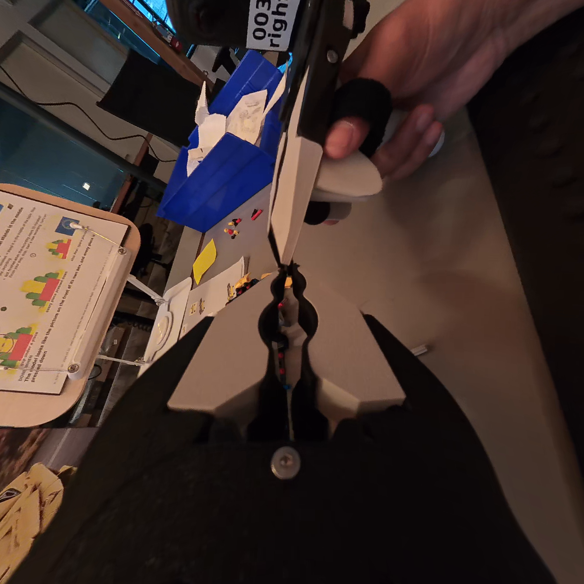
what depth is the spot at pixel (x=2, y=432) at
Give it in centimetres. The range from the camera to the spot at pixel (x=2, y=432) is 32 centimetres.
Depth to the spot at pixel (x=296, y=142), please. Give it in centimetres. Measured from the camera, the spot at pixel (x=296, y=142) is 12 centimetres away.
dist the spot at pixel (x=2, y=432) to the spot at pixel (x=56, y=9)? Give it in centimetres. From the spot at pixel (x=2, y=432) to the spot at pixel (x=56, y=9) it is 624 centimetres.
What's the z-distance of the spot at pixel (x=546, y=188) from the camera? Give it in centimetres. Looking through the camera, the spot at pixel (x=546, y=188) is about 13 centimetres away.
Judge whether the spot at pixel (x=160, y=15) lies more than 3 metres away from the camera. yes
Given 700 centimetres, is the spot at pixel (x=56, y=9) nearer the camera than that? yes
